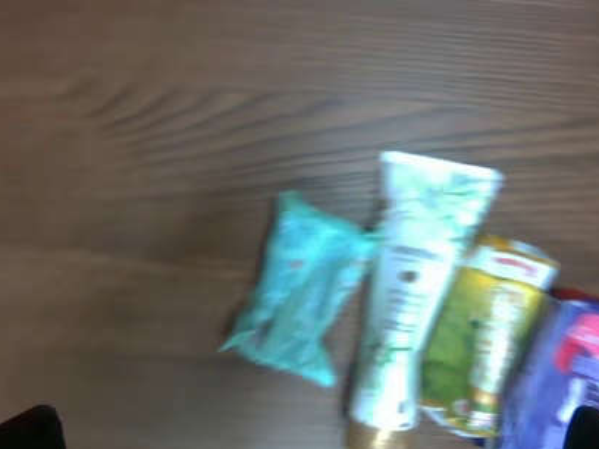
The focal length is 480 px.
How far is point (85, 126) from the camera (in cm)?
33.4
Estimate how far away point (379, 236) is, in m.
0.32
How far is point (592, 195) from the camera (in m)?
0.35
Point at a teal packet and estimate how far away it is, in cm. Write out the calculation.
Pixel: (320, 248)
Opposite edges: (276, 369), (334, 217)
Apparent span = √((334 − 276)² + (369 − 217)²) = 163 px
True span ≈ 11.2 cm
Depth = focal length × true span ÷ apparent span = 480 × 11.2 ÷ 163 = 33.0 cm
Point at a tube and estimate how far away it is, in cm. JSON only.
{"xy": [441, 191], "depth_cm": 32.2}
